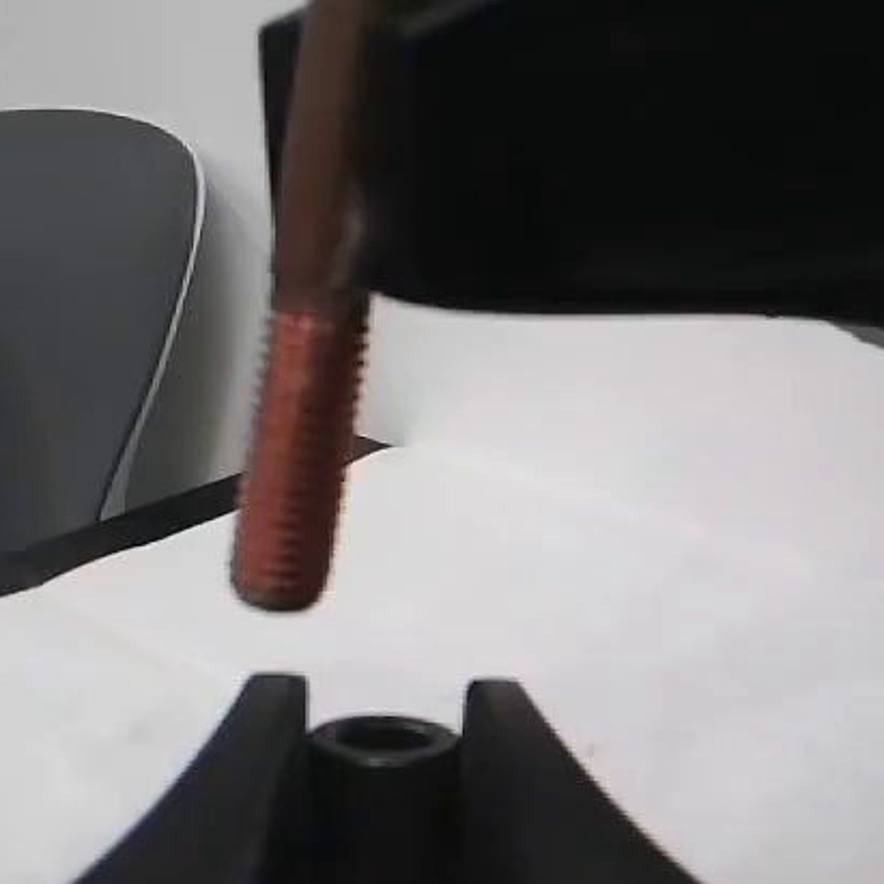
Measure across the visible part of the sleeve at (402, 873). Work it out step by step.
Actual span ≈ 1.5 cm
Opposite edges: (306, 872), (455, 875)
Span in pixels = √((455 − 306)² + (875 − 872)²) = 149 px
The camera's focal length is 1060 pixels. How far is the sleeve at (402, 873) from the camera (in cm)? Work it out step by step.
Distance from the camera = focal length × actual span ÷ span in pixels = 1060 × 1.5 ÷ 149 = 10.7 cm
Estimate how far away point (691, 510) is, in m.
0.810
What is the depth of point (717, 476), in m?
0.792
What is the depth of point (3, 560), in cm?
69.0
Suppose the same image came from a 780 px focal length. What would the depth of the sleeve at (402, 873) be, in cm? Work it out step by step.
Distance from the camera = focal length × actual span ÷ span in pixels = 780 × 1.5 ÷ 149 = 7.9 cm
